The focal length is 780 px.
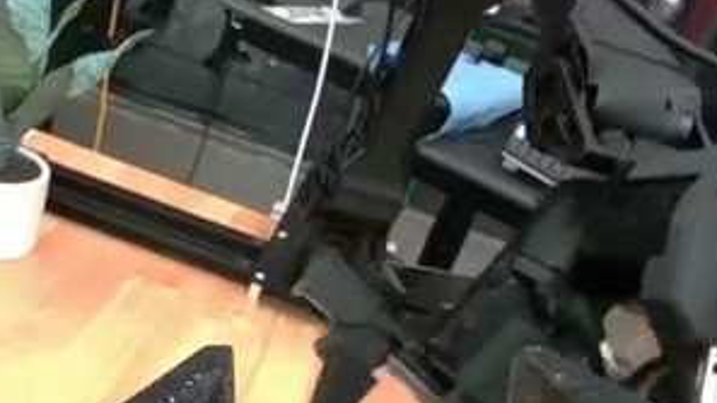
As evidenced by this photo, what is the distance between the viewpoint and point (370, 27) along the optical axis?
1.416m

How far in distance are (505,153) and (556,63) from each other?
0.838m

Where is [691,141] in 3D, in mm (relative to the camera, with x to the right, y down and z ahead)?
(157, -28, 385)

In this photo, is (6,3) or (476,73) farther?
(476,73)

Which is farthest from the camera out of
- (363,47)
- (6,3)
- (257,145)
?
(257,145)

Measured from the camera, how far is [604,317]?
33.6 centimetres

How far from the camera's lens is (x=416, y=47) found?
0.629m

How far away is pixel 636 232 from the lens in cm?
32.4

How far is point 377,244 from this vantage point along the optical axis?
2.502ft

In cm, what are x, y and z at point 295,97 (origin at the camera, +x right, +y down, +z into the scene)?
(-29.3, -46.8, 356.9)

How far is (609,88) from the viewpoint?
14.62 inches

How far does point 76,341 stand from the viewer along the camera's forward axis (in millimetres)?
600

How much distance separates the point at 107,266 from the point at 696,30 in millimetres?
3305

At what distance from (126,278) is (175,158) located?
255.2 centimetres

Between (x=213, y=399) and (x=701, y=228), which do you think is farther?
(x=701, y=228)

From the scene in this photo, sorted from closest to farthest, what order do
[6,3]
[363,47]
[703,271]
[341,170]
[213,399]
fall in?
[213,399] → [703,271] → [6,3] → [341,170] → [363,47]

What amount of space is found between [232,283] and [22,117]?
257 millimetres

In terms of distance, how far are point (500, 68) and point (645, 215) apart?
1195mm

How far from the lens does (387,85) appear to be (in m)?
0.658

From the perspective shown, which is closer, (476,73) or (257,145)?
(476,73)

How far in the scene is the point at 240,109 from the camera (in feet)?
11.646

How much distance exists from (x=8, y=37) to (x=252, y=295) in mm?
324

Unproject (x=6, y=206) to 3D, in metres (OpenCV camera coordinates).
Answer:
(-0.300, 0.004, 0.642)
